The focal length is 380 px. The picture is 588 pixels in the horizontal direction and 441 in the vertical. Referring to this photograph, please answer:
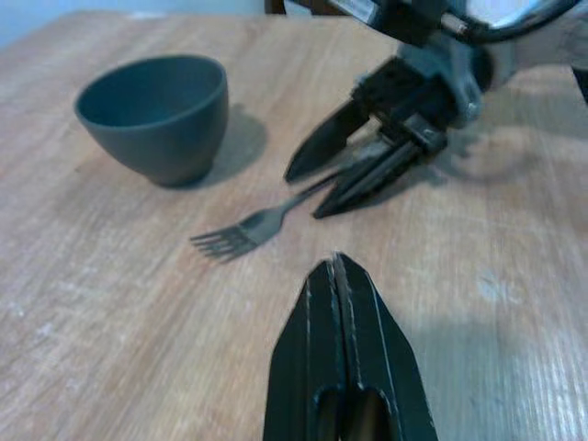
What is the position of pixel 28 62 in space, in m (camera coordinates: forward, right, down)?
(0.431, -0.316, -0.183)

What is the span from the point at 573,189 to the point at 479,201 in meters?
0.065

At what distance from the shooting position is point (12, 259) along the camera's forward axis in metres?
0.228

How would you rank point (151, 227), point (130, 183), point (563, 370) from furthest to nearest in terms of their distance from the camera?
point (130, 183) → point (151, 227) → point (563, 370)

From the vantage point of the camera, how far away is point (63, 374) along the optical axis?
176 mm

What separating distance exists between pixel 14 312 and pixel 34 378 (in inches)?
1.83

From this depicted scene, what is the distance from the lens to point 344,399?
0.216 feet

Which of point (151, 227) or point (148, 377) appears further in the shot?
point (151, 227)

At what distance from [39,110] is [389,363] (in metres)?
0.409

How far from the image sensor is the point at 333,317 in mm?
78

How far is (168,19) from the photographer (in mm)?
504

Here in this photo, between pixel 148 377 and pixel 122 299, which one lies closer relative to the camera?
pixel 148 377

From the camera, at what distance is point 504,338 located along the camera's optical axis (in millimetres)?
176

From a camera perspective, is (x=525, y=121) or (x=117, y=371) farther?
(x=525, y=121)

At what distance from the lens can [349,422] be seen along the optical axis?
0.217 ft

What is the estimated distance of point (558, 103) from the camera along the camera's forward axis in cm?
31.1

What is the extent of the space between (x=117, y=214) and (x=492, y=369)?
9.36 inches

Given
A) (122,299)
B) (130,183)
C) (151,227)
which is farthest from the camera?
(130,183)

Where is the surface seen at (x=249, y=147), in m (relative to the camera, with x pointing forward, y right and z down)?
(0.292, -0.038, -0.057)

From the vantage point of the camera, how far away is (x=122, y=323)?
0.632 ft

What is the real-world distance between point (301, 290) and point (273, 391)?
2.5 centimetres

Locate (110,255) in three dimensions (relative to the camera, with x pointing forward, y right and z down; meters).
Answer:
(0.225, -0.114, 0.023)

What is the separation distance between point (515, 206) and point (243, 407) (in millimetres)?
200
